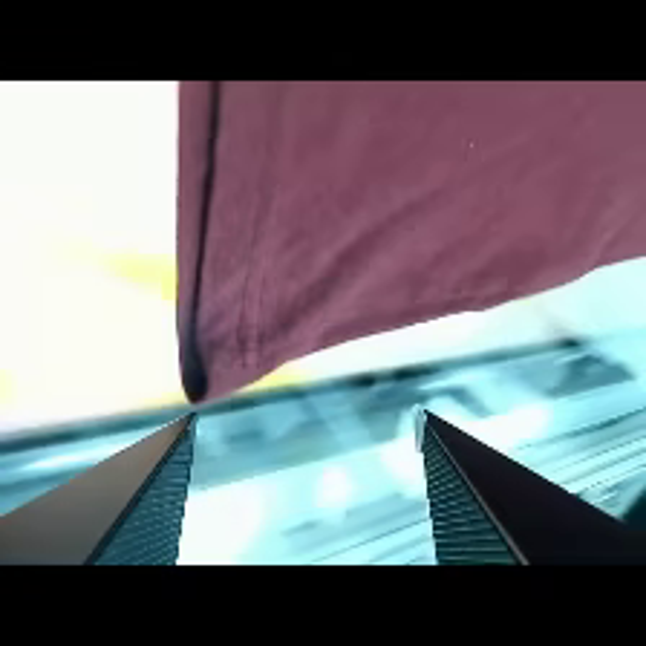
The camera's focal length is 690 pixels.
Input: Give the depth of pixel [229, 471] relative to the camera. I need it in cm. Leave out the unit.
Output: 28.5
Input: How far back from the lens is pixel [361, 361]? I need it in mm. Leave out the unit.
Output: 289
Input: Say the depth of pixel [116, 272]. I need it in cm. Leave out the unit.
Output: 19.9
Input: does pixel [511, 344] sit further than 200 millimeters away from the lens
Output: Yes
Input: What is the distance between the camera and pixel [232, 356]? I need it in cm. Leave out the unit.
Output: 24.6
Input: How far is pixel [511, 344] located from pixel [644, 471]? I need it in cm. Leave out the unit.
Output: 29.6
